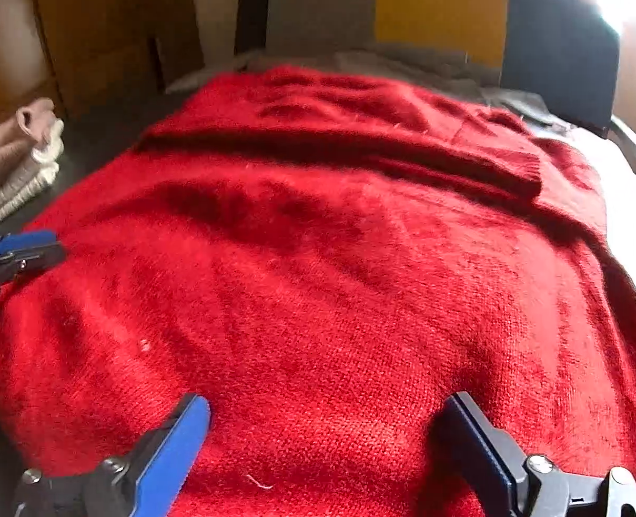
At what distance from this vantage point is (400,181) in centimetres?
19.0

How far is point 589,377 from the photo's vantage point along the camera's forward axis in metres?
0.096

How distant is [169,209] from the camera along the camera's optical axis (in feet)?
0.642

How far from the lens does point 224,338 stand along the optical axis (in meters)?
0.125

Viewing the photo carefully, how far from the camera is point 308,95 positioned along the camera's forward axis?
0.890 ft

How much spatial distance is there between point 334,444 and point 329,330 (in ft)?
0.148

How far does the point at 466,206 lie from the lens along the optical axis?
171 mm

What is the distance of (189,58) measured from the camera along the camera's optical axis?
1210mm

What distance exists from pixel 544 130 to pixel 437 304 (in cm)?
72.1

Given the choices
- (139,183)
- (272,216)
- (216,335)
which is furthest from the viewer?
(139,183)

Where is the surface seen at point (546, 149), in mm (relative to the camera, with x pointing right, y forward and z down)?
(209, 234, -111)

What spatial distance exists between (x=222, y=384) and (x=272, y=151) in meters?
0.173

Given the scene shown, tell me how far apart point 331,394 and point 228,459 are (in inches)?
1.70

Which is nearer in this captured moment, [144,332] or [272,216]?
[144,332]

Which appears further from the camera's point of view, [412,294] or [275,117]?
[275,117]

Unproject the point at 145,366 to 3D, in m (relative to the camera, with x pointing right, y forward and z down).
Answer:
(-0.072, 0.116, 0.042)

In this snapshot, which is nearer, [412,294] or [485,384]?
[485,384]

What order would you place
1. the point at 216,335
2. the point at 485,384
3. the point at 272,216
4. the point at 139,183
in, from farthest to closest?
the point at 139,183
the point at 272,216
the point at 216,335
the point at 485,384

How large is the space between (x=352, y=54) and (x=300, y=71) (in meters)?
0.549

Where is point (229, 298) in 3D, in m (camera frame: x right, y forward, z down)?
(-0.040, 0.140, 0.017)

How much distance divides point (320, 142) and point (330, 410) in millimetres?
177

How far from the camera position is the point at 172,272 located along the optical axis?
0.509 feet

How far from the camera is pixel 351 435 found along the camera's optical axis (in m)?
0.094
